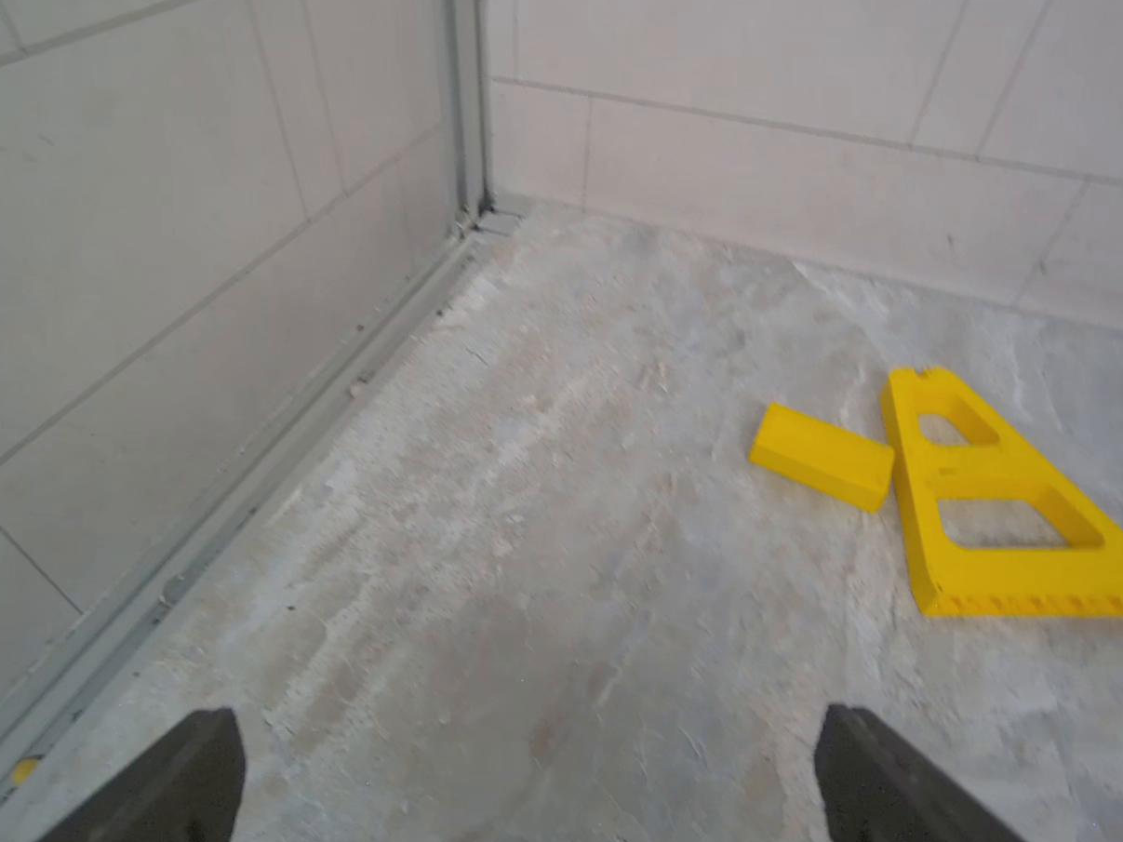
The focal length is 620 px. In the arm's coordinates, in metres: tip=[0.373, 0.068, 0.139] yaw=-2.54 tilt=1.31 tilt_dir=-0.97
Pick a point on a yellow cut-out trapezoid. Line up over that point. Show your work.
Yellow cut-out trapezoid: at (1019, 510)
Spot straight below the gripper: below the image
Error right in the image ≈ 0.219 m
Error up in the image ≈ 0.136 m
Image right, in the arm's axes = (cos(yaw), sin(yaw)) = (cos(-2.54), sin(-2.54)) = (-0.824, -0.566)
Image up, in the arm's axes = (-sin(yaw), cos(yaw)) = (0.566, -0.824)
Move = error right · image right + error up · image up = 0.219 · (-0.824, -0.566) + 0.136 · (0.566, -0.824) = (-0.103, -0.236) m
New position = tip + move = (0.373, 0.068) + (-0.103, -0.236) = (0.270, -0.168) m
Distance to move = √((-0.103)² + (-0.236)²) = 0.257 m
Already lined up (within 0.02 m)? 0.257 ≥ 0.02, so no
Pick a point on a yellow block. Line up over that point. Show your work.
Yellow block: at (820, 458)
Spot straight below the gripper: below the image
Error right in the image ≈ 0.132 m
Error up in the image ≈ 0.153 m
Image right, in the arm's axes = (cos(yaw), sin(yaw)) = (cos(-2.54), sin(-2.54)) = (-0.824, -0.566)
Image up, in the arm's axes = (-sin(yaw), cos(yaw)) = (0.566, -0.824)
Move = error right · image right + error up · image up = 0.132 · (-0.824, -0.566) + 0.153 · (0.566, -0.824) = (-0.022, -0.201) m
New position = tip + move = (0.373, 0.068) + (-0.022, -0.201) = (0.351, -0.133) m
Distance to move = √((-0.022)² + (-0.201)²) = 0.202 m
Already lined up (within 0.02 m)? 0.202 ≥ 0.02, so no
